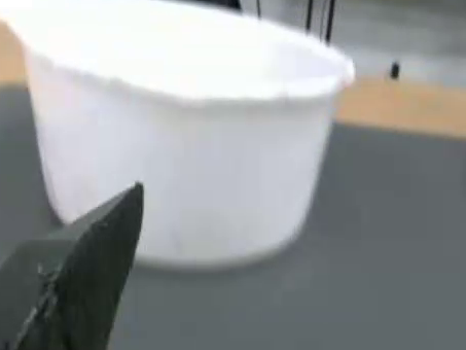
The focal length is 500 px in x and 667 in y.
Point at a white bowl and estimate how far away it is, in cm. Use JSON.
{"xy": [201, 103], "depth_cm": 26.6}
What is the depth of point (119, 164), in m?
0.284
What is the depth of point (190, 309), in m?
0.296
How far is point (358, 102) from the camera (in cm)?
71.3
